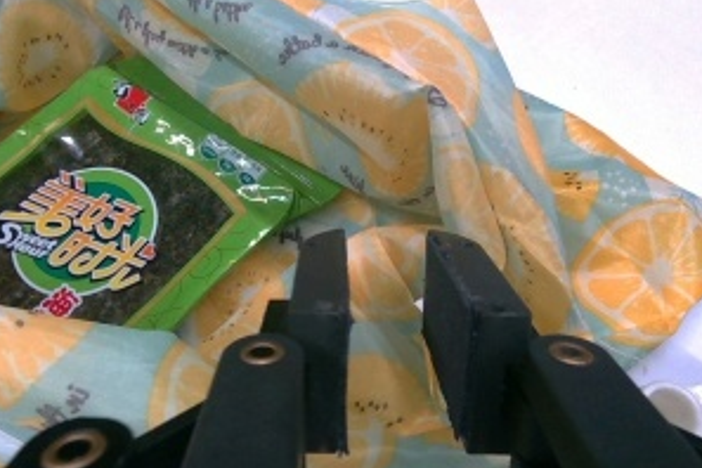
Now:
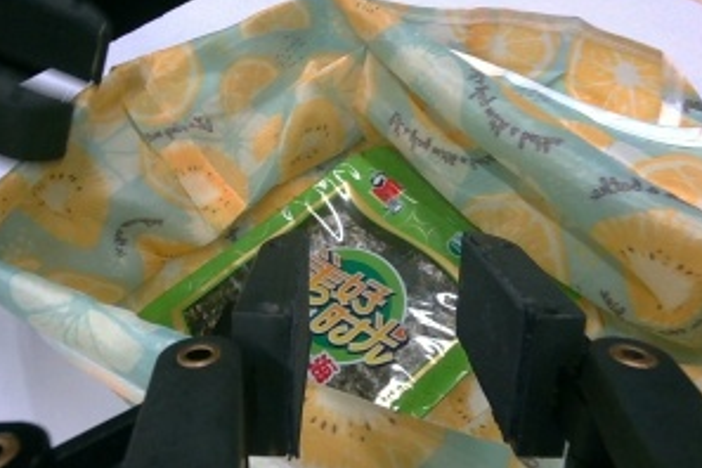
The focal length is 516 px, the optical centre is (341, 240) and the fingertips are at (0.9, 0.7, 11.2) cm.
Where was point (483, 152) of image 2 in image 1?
[213, 39]
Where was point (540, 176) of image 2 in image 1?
[239, 49]
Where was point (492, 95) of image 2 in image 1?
out of view
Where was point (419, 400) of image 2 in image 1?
[164, 318]
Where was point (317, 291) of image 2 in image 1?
[57, 221]
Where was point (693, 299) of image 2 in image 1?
[406, 163]
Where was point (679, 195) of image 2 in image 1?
[367, 48]
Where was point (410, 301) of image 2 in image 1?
[160, 215]
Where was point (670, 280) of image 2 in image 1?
[366, 141]
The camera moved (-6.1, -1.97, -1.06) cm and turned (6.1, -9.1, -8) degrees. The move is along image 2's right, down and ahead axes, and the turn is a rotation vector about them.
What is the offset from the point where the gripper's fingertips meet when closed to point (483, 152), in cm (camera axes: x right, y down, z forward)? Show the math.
Match in image 1: (213, 39)
Lens distortion: small
Without the rotation = (213, 39) rotated by (-6.1, 9.1, 8) degrees = (324, 94)
Shift in x = 324 - 483 = -159 px
Pixels from centre = 324 - 341 = -17 px
Depth = (focal length * move right - pixels from centre * move ahead) / shift = (516 * (-6.1) - (-17) * (-1.06)) / (-159) = (-3147.6 - 18.02) / (-159) = -3165.62 / (-159) = 19.9 cm
Right of the camera = (x - centre x) * depth / focal length = (483 - 341) * 19.9 / 516 = 5.5 cm
Down from the camera = (y - centre y) * depth / focal length = (152 - 240) * 19.9 / 516 = -3.4 cm
Offset = (right, down, depth) - fingertips = (5.5, -3.4, 19.9) - (0.9, 0.7, 11.2) = (4.6, -4.1, 8.7) cm
Would the fingertips close on that exact spot? no
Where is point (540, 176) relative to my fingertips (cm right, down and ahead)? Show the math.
Match in image 1: (239, 49)
Lens distortion: small
Without the rotation = (239, 49) rotated by (-6.1, 9.1, 8) degrees = (346, 105)
Shift in x = 346 - 540 = -194 px
Pixels from centre = 346 - 341 = 5 px
Depth = (focal length * move right - pixels from centre * move ahead) / shift = (516 * (-6.1) - 5 * (-1.06)) / (-194) = (-3147.6 - (-5.3)) / (-194) = -3142.3 / (-194) = 16.2 cm
Right of the camera = (x - centre x) * depth / focal length = (540 - 341) * 16.2 / 516 = 6.2 cm
Down from the camera = (y - centre y) * depth / focal length = (176 - 240) * 16.2 / 516 = -2.0 cm
Offset = (right, down, depth) - fingertips = (6.2, -2.0, 16.2) - (0.9, 0.7, 11.2) = (5.3, -2.7, 5.0) cm
Would the fingertips close on that exact spot? no
